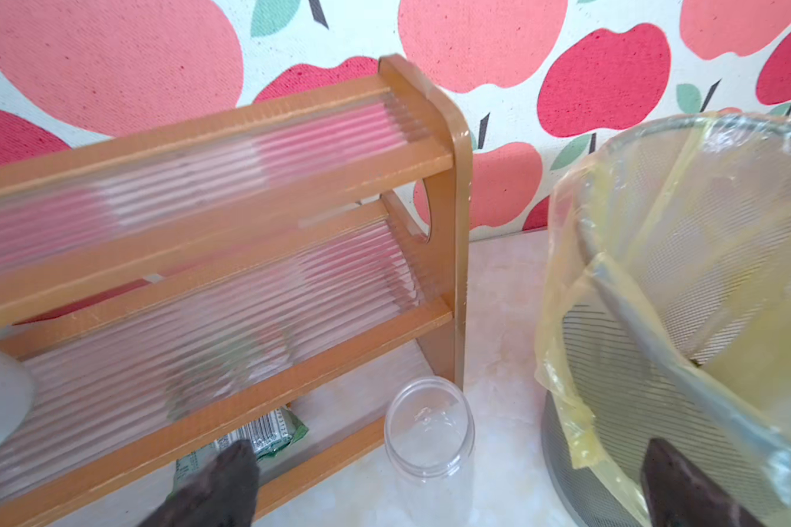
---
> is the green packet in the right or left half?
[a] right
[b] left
b
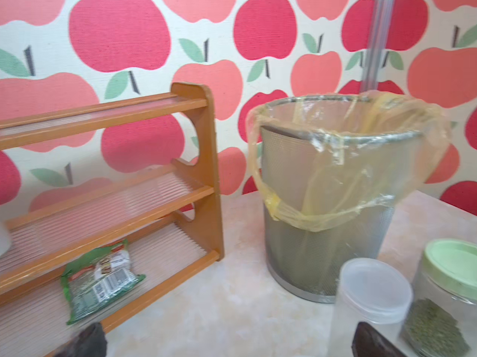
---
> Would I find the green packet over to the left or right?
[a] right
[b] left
b
